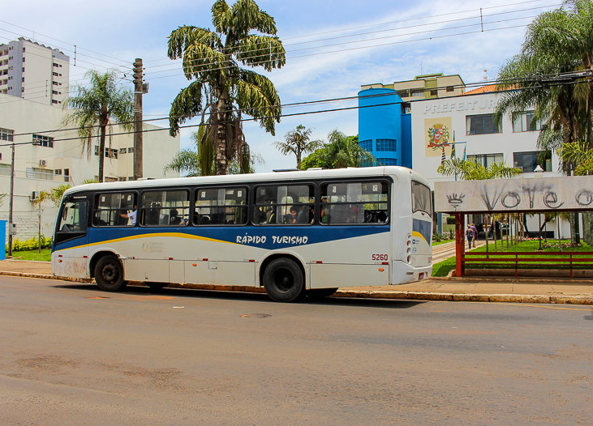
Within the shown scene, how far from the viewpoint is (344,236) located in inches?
456

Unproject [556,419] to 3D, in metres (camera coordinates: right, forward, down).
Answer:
(2.15, 4.22, 1.71)

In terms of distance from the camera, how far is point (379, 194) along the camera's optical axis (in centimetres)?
1138

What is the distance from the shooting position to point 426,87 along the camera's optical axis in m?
74.0

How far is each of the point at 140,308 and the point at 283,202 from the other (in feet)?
13.4

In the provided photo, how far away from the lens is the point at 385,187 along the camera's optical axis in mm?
11334

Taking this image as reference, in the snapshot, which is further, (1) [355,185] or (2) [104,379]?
(1) [355,185]

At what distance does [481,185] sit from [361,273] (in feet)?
20.4

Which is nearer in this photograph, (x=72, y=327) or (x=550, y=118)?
(x=72, y=327)

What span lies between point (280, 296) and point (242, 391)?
7083 mm

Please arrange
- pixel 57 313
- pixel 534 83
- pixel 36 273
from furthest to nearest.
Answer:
pixel 534 83, pixel 36 273, pixel 57 313

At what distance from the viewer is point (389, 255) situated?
1112cm

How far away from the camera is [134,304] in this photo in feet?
38.4

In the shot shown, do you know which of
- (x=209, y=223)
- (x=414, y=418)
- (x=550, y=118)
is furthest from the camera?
(x=550, y=118)

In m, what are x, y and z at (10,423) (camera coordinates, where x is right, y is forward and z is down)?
(-2.40, 4.27, 1.77)

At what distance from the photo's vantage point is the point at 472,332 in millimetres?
8037

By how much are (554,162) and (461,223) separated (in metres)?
41.5

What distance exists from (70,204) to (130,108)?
42.9ft

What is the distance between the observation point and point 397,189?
1122cm

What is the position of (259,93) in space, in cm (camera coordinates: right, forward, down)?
(-148, 2059, -485)

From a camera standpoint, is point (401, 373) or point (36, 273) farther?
point (36, 273)

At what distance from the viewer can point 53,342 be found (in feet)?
24.2

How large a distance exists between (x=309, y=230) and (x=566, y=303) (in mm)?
6201
